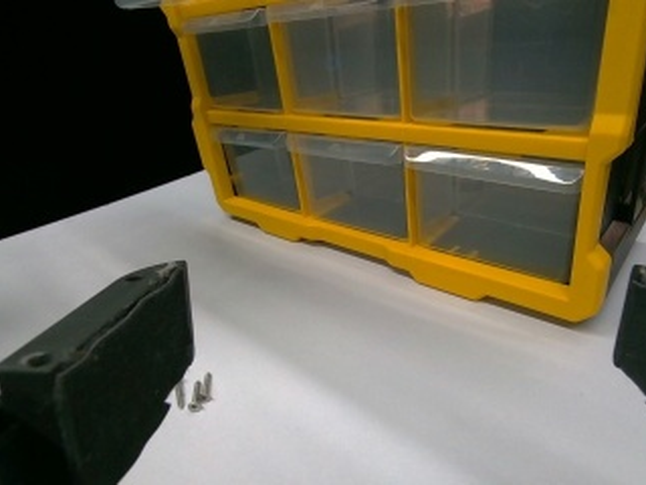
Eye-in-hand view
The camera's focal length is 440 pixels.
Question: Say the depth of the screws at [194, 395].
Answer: About 27 cm

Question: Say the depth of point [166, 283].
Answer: About 8 cm

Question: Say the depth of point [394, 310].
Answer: About 31 cm

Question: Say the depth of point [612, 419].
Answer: About 20 cm

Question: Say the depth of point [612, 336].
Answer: About 25 cm

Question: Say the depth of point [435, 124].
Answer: About 28 cm

